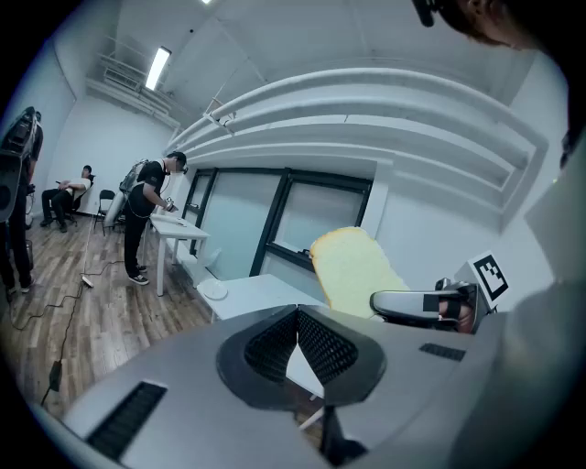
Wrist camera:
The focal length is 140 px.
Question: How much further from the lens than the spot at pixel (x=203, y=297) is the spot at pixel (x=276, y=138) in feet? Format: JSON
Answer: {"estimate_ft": 2.5}

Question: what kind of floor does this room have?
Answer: Wood-look planks

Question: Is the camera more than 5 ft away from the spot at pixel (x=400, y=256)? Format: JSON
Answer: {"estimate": false}

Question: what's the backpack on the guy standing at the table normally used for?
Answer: It's used for carrying things on your back.

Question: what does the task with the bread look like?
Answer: Handling a slice of bread with grippers

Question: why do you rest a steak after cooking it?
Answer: So it keeps its juices when cut

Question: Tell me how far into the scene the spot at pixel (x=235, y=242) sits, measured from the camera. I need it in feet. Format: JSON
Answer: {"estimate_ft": 5.9}

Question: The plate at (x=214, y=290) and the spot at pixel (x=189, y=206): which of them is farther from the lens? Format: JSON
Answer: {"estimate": "spot at pixel (x=189, y=206)"}

